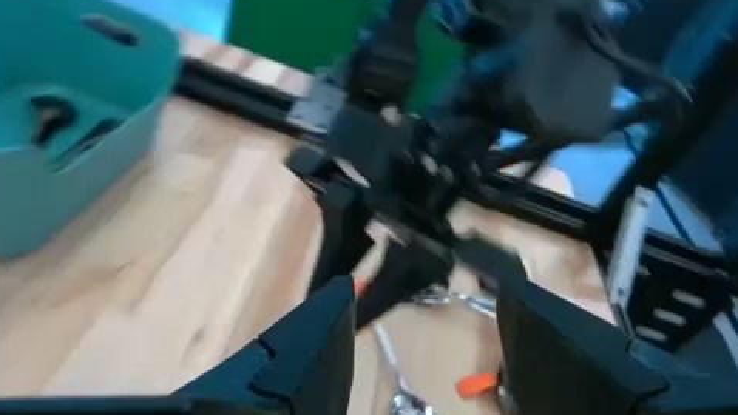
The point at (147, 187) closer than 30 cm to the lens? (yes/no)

no

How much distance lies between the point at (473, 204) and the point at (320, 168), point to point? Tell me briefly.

About 36.8 cm apart.

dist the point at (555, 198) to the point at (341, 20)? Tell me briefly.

Close to 126.9 cm.

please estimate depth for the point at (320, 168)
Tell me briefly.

Depth: 33.8 cm.

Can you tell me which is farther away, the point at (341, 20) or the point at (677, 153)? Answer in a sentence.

The point at (341, 20) sits farther back.

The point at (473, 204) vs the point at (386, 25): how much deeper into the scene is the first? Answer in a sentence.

It's 11.0 cm deeper.

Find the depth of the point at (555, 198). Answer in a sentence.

The camera is 70.7 cm from the point at (555, 198).

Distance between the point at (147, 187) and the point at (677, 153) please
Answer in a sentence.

That's roughly 59.8 cm.

